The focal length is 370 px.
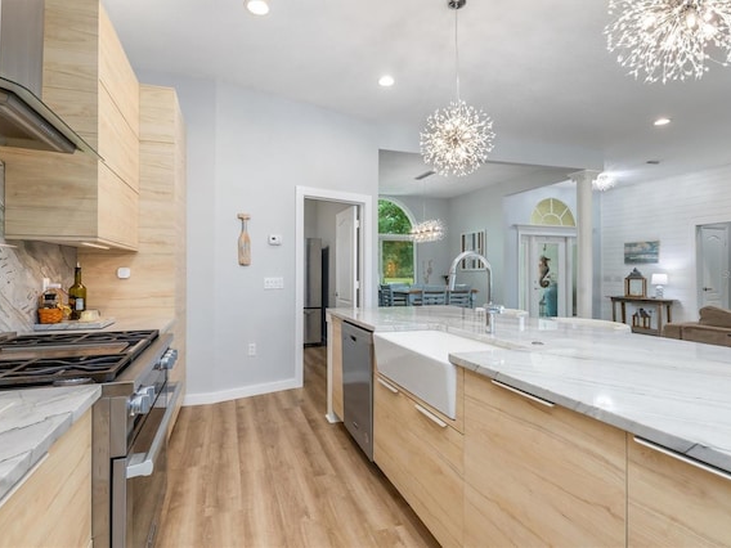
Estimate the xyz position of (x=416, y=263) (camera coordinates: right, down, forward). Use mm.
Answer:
(1211, -265, 9073)

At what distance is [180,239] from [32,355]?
177 centimetres

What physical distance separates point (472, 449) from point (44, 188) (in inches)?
87.5

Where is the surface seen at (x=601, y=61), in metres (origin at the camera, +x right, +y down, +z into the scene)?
(2.03, -1.84, 3.28)

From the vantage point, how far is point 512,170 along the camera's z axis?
6.65 meters

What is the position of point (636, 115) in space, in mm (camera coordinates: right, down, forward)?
(3108, -1828, 4390)

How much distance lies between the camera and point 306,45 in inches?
117

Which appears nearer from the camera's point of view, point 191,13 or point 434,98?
point 191,13

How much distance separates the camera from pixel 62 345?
151 centimetres

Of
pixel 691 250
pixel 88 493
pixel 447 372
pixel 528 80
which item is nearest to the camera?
pixel 88 493

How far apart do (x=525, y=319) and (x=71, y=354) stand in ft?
7.54

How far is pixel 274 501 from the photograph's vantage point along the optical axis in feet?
6.38

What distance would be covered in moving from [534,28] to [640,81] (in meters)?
1.55

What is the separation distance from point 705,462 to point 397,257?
27.4ft

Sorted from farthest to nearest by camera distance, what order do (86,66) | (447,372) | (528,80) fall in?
(528,80) → (86,66) → (447,372)

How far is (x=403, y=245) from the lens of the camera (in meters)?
9.04

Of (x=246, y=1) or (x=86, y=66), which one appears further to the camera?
(x=246, y=1)

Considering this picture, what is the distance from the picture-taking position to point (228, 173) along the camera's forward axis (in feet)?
11.6

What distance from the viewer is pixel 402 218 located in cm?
903

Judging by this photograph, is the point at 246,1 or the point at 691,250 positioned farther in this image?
the point at 691,250

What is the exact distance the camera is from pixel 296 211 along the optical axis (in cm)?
387

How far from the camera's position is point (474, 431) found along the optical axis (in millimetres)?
1314

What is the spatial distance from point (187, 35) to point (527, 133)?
13.6 feet
